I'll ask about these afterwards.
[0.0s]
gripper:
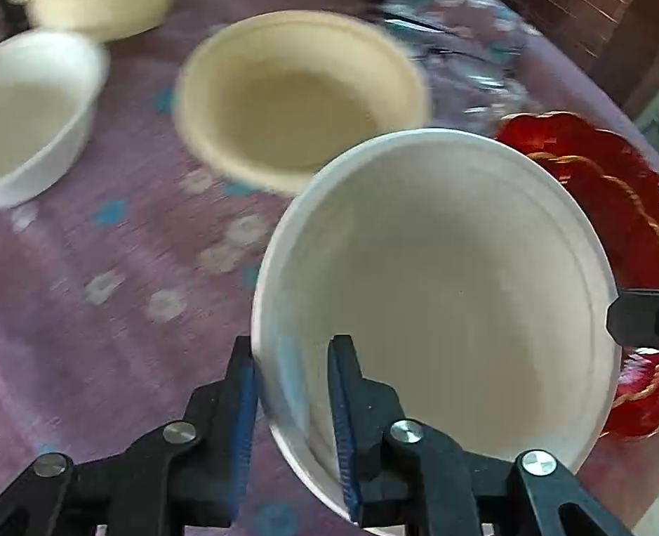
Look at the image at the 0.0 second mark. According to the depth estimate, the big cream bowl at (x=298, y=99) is 11.3 in from the camera.
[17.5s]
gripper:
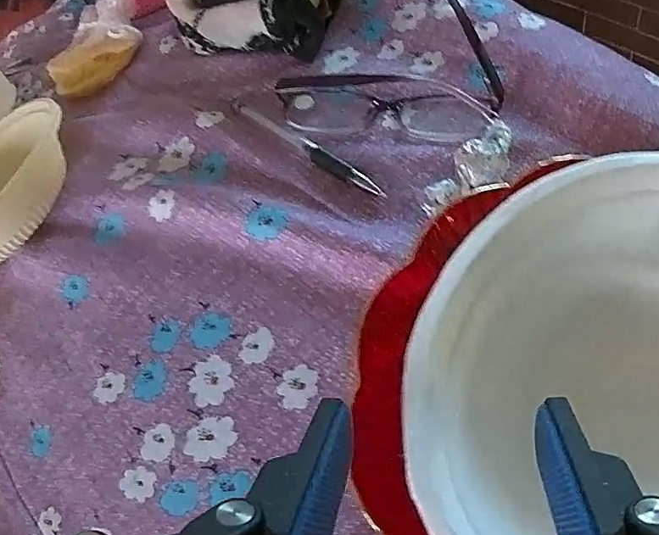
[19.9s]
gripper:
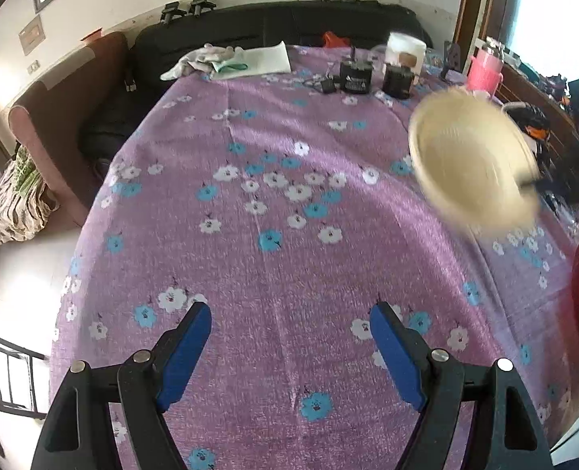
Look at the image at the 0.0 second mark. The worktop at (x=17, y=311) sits 8.2 in from the camera.
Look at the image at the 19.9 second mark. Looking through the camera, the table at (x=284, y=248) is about 8.7 in away.
